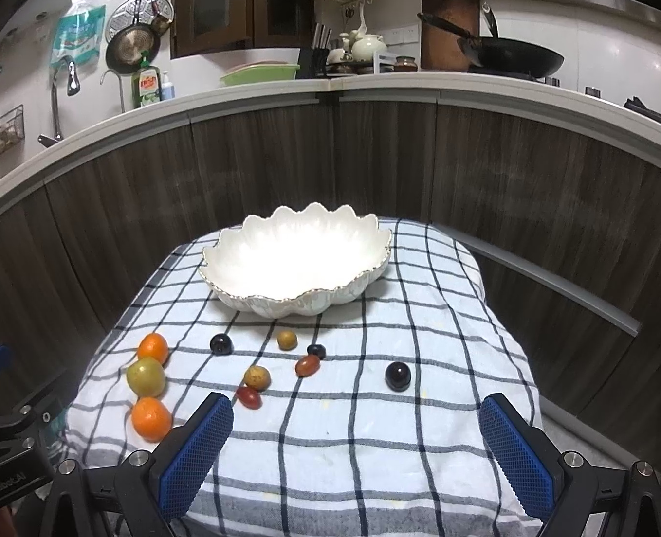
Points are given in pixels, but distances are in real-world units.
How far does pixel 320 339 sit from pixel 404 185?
22.11 inches

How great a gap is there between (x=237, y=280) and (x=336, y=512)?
360 mm

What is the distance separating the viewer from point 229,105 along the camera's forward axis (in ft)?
2.201

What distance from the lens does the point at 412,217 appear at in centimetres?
79.4

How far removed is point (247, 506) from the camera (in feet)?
0.593

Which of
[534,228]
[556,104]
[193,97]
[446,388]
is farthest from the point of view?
[193,97]

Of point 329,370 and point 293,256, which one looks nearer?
point 329,370

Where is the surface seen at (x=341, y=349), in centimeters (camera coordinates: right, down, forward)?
(1.2, 9.2, 33.5)

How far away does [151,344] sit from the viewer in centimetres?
31.2

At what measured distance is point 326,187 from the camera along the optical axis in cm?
98.9

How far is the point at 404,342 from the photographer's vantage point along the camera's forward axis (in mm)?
333

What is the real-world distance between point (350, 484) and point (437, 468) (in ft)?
0.239

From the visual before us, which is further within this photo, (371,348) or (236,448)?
(371,348)

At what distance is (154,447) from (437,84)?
2.569 feet

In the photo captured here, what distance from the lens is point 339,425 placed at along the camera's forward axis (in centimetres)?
24.8

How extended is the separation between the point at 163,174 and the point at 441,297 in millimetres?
679

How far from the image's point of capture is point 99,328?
63.4 cm

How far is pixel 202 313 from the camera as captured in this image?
41.3 cm

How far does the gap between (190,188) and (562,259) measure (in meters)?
0.887

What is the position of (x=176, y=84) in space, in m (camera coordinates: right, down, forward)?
(-0.636, -0.766, 0.938)

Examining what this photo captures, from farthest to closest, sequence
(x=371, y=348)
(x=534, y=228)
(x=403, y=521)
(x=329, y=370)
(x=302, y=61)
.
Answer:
(x=302, y=61)
(x=534, y=228)
(x=371, y=348)
(x=329, y=370)
(x=403, y=521)

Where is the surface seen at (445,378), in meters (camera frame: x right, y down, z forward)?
(0.119, 0.112, 0.279)
